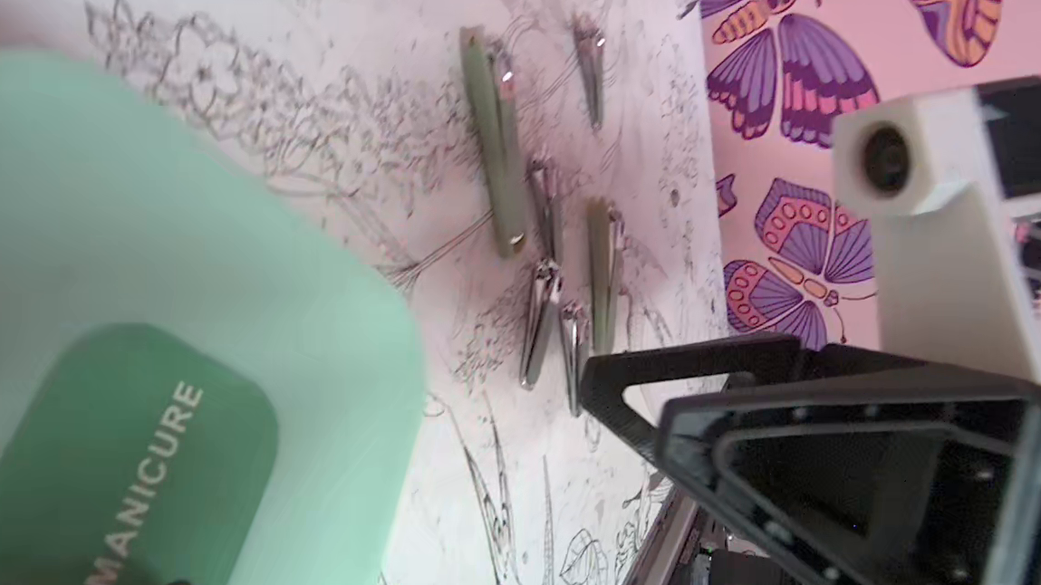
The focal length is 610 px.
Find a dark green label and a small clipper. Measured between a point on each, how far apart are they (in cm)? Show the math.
Dark green label: at (117, 503), depth ≈ 9.4 cm
Small clipper: at (486, 62), depth ≈ 23.8 cm
Offset across the image ≈ 12.8 cm
Depth offset = 23.8 - 9.4 = 14.4 cm
Distance = √(offset across the image² + depth offset²) = √(12.8² + 14.4²) = 19.3 cm
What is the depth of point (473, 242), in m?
0.24
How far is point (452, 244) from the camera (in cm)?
23.0
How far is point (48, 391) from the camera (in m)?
0.09
